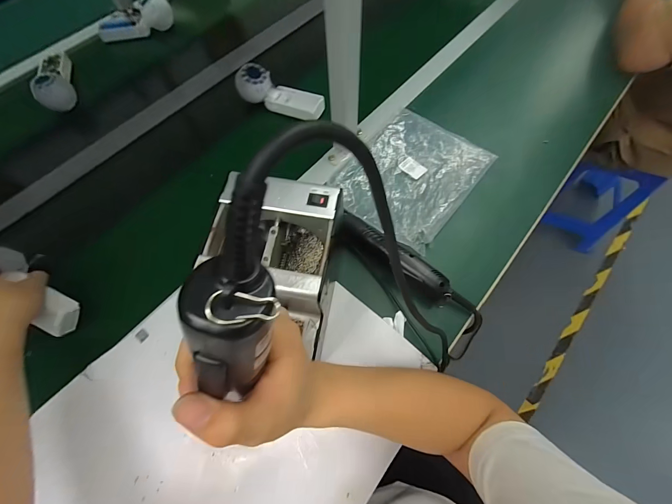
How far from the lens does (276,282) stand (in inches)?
10.49

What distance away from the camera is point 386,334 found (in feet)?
1.251

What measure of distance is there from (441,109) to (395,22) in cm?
23.4

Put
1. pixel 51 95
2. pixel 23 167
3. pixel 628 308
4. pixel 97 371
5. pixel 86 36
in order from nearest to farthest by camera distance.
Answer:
1. pixel 97 371
2. pixel 51 95
3. pixel 86 36
4. pixel 23 167
5. pixel 628 308

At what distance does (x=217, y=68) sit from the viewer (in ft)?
2.095

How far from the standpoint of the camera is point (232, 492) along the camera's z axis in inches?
13.01

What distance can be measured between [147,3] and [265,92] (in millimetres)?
367

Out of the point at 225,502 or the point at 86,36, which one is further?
the point at 86,36

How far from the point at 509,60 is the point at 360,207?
1.837ft

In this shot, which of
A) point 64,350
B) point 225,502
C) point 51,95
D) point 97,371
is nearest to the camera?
point 225,502

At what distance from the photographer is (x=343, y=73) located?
1.279 ft

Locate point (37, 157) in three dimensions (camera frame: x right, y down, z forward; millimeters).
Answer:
(-920, -291, 929)

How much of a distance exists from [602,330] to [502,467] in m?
1.896

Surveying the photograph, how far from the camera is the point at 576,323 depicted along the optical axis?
3.712ft

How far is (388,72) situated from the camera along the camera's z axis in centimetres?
79.6

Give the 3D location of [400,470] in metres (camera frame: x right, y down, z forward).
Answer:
(0.101, 0.341, 0.470)

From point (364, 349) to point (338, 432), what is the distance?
0.098 m

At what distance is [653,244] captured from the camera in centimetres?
145.1

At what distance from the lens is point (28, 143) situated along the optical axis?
894 mm

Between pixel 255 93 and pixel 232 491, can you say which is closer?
pixel 232 491

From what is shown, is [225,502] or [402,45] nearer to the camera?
[225,502]

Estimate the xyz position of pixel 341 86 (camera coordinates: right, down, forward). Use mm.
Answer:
(8, -220, 399)

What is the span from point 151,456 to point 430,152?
57.4 cm
